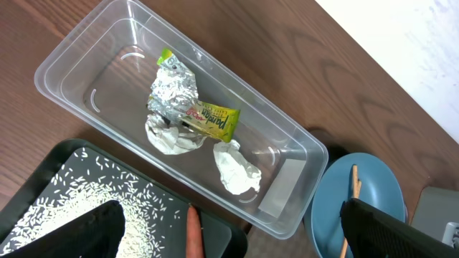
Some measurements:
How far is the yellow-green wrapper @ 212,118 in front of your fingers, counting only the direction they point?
0.225 m ahead.
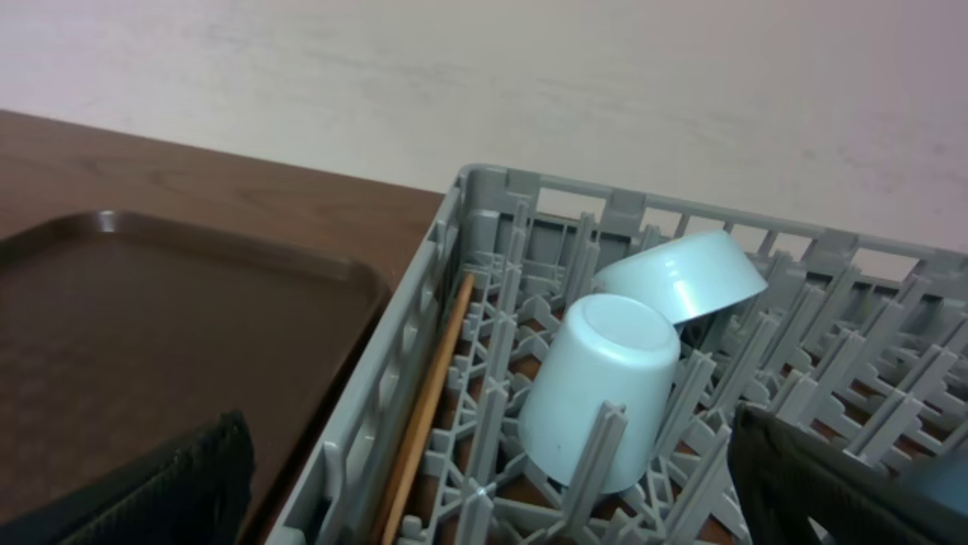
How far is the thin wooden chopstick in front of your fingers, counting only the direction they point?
0.142 m ahead.
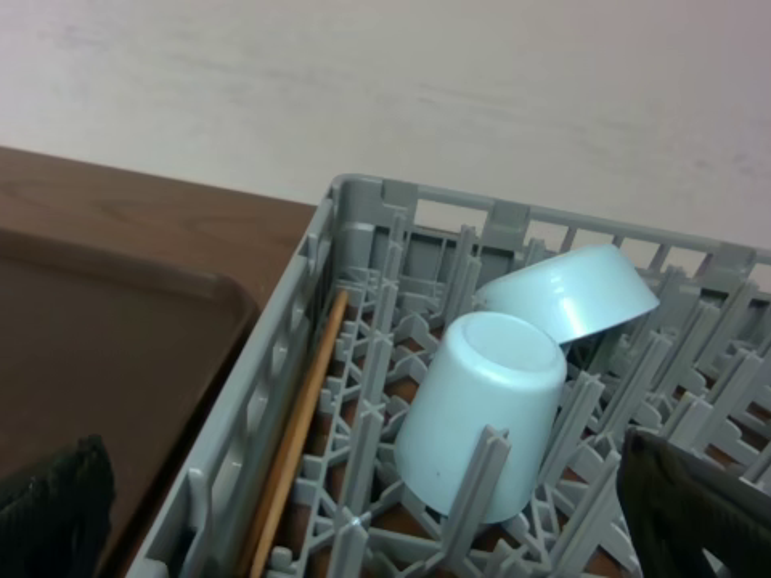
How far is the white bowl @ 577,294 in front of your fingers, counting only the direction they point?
0.199 m ahead.
